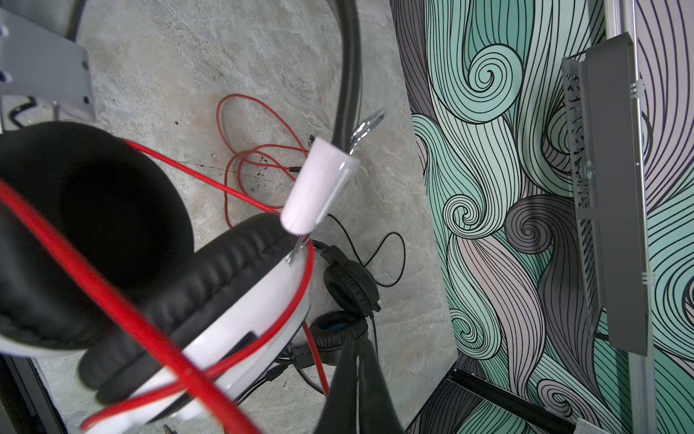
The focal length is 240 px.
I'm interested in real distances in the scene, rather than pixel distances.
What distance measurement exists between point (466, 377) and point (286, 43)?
938 mm

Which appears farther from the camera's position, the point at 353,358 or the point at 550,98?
the point at 550,98

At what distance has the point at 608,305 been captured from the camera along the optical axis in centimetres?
34.7

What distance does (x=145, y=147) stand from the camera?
0.31m

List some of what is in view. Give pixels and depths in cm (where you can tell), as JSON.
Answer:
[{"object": "black headset", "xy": [351, 286], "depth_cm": 39.8}, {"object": "smooth red cord", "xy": [112, 300]}, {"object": "white headset", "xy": [263, 300]}, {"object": "shiny metal slider", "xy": [368, 126]}]

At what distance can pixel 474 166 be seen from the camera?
0.60 meters

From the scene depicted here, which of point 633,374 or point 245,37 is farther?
point 633,374

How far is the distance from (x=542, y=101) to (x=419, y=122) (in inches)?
10.74

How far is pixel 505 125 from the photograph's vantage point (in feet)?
1.73

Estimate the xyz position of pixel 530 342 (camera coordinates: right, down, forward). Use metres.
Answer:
(0.426, 0.297, 0.601)

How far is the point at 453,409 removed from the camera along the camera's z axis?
0.69m

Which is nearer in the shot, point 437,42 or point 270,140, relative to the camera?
point 270,140

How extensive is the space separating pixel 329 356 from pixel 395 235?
11.96 inches

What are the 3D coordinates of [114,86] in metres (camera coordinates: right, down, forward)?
(-0.291, -0.143, 0.292)

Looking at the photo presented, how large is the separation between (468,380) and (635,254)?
0.60m

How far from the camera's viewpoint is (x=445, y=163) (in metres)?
0.65

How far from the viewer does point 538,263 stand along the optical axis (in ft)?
1.79

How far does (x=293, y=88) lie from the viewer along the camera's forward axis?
438 millimetres
